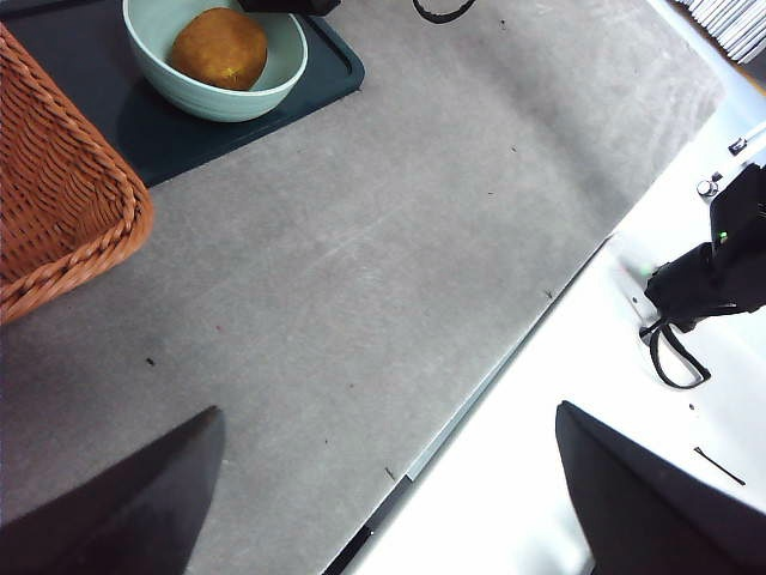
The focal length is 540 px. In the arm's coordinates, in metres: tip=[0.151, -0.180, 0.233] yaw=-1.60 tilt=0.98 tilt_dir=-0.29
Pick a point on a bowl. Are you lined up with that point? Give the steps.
Bowl: pixel (204, 102)
Going straight down, the gripper lands at: (249, 546)
Offset right in the image ≈ -0.075 m
Offset up in the image ≈ 0.260 m
Image right, in the arm's axes = (cos(yaw), sin(yaw)) = (cos(-1.60), sin(-1.60)) = (-0.029, -1.000)
Image up, in the arm's axes = (-sin(yaw), cos(yaw)) = (1.000, -0.029)
Move = offset right × image right + offset up × image up = -0.075 × (-0.029, -1.000) + 0.260 × (1.000, -0.029) = (0.262, 0.067) m
Target = tip + move = (0.151, -0.180) + (0.262, 0.067) = (0.413, -0.113) m
Distance to move = √(0.262² + 0.067²) = 0.270 m
Lined up (within 0.02 m)? 0.270 ≥ 0.02, so no
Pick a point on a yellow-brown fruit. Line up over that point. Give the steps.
Yellow-brown fruit: pixel (217, 48)
Going straight down, the gripper lands at: (249, 546)
Offset right in the image ≈ -0.074 m
Offset up in the image ≈ 0.296 m
Image right, in the arm's axes = (cos(yaw), sin(yaw)) = (cos(-1.60), sin(-1.60)) = (-0.029, -1.000)
Image up, in the arm's axes = (-sin(yaw), cos(yaw)) = (1.000, -0.029)
Move = offset right × image right + offset up × image up = -0.074 × (-0.029, -1.000) + 0.296 × (1.000, -0.029) = (0.298, 0.065) m
Target = tip + move = (0.151, -0.180) + (0.298, 0.065) = (0.449, -0.115) m
Distance to move = √(0.298² + 0.065²) = 0.305 m
Lined up already (within 0.02 m)? 0.305 ≥ 0.02, so no
